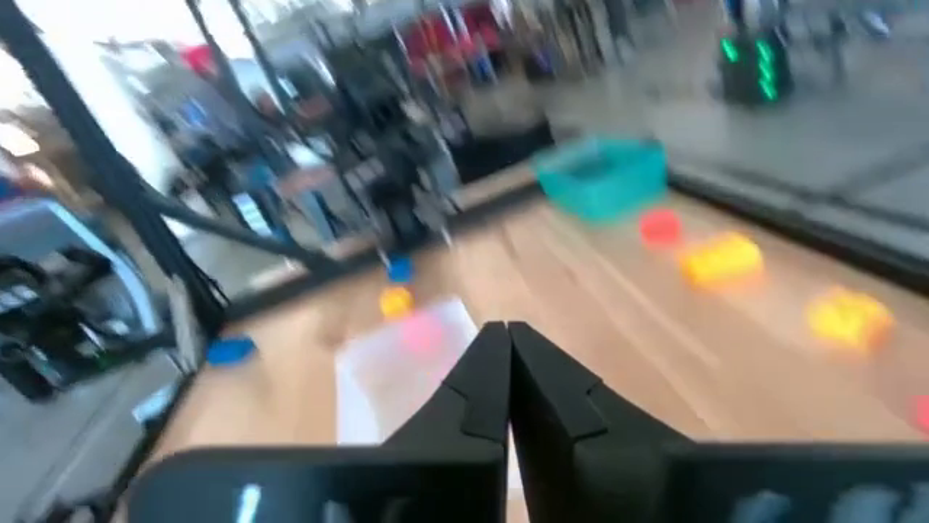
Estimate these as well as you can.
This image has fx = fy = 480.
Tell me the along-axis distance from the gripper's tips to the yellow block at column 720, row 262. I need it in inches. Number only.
12.8

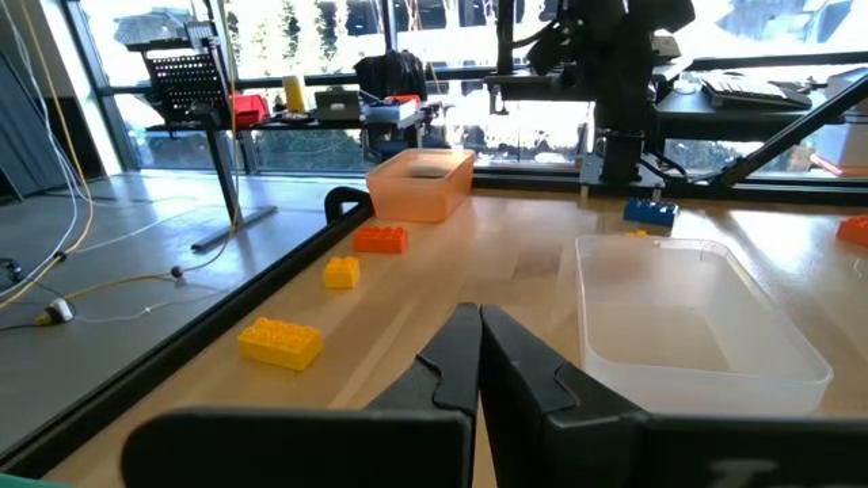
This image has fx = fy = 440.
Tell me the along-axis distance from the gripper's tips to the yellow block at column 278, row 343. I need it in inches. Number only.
8.6

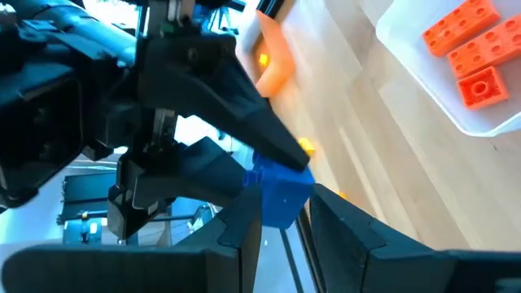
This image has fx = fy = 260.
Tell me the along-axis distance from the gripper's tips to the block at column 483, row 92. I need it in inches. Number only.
6.7

